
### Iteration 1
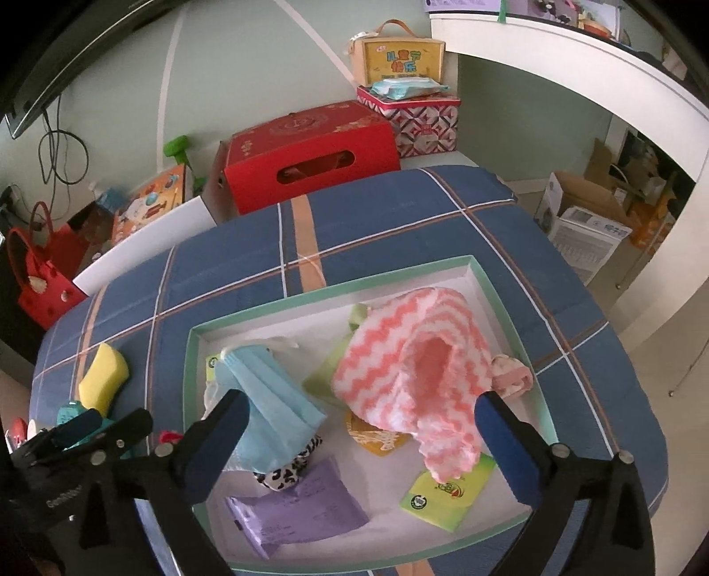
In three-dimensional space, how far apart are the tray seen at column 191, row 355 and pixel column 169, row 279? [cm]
17.6 centimeters

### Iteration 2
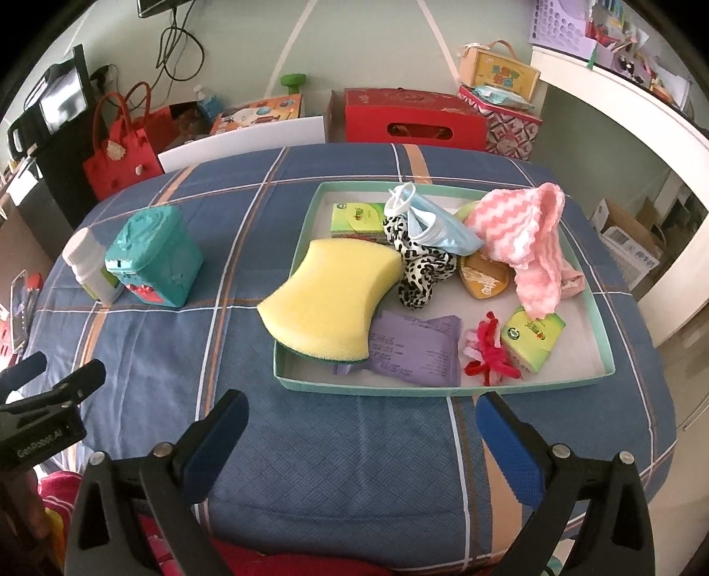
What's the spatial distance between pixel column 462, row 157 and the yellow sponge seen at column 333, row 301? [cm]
36.9 centimeters
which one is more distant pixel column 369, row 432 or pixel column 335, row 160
pixel column 335, row 160
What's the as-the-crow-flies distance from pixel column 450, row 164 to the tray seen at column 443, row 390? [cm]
34.6 centimeters
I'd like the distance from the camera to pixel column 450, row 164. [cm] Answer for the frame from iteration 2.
35.2 centimeters
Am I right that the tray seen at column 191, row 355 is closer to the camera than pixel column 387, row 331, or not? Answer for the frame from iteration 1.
no
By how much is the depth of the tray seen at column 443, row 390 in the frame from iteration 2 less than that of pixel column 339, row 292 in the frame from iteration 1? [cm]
9.0 centimeters
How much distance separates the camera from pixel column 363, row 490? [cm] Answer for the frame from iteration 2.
13.0 centimeters
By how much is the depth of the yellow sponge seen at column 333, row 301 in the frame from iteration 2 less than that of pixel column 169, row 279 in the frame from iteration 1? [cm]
15.7 centimeters
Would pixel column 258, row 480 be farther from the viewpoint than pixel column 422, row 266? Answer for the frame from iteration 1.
no
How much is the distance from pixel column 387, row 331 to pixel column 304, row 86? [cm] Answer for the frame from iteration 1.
68.3 centimeters
